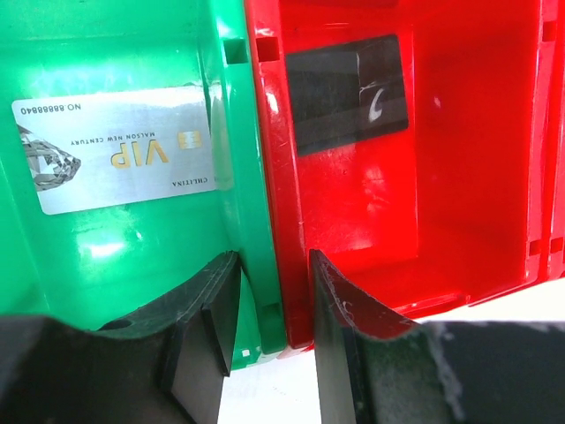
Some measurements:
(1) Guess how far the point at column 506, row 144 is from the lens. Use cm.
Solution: 15.9 centimeters
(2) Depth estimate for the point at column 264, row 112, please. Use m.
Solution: 0.114 meters
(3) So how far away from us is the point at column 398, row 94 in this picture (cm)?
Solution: 20.0 centimeters
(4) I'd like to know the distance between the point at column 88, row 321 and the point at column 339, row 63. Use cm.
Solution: 19.6 centimeters
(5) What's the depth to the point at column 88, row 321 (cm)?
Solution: 18.7 centimeters
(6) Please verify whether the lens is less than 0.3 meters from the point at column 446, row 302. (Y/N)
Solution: Y
